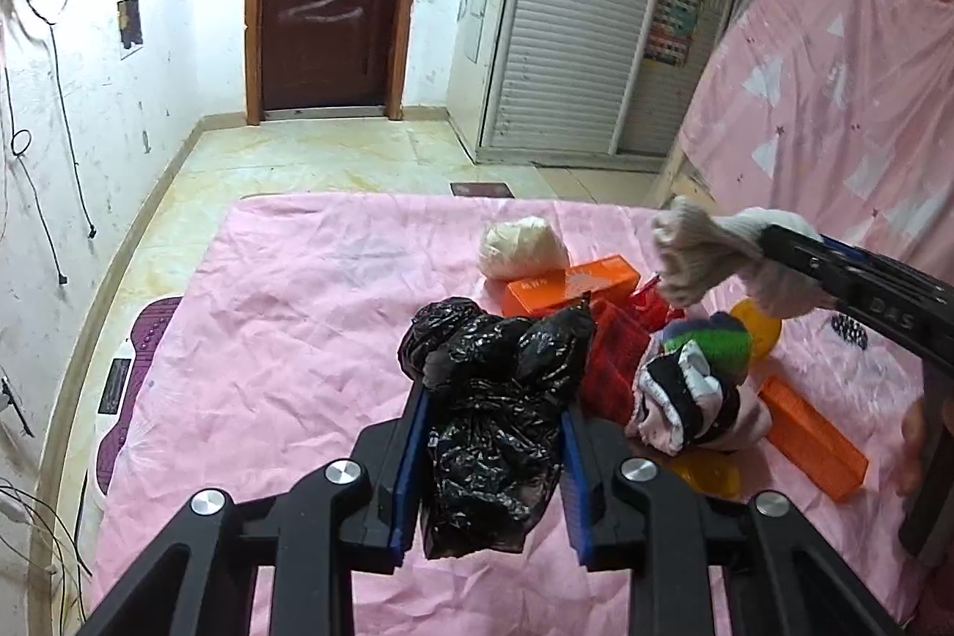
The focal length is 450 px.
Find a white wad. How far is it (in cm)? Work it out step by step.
Location: (524, 246)
Endpoints: (478, 258), (563, 240)
Apparent size = sqrt((563 - 478)^2 + (258 - 240)^2) = 87 px
Physical size ≈ 5.2 cm
Distance from the camera = focal length * physical size / apparent size = 450 * 5.2 / 87 = 26.9 cm
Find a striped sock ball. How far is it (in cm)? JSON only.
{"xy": [696, 384], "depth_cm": 16.0}
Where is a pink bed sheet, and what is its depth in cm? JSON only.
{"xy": [268, 364], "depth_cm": 20.8}
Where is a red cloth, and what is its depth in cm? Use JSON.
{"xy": [615, 356], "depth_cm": 19.9}
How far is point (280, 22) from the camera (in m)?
1.961
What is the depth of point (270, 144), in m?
2.037
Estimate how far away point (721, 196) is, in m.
1.552
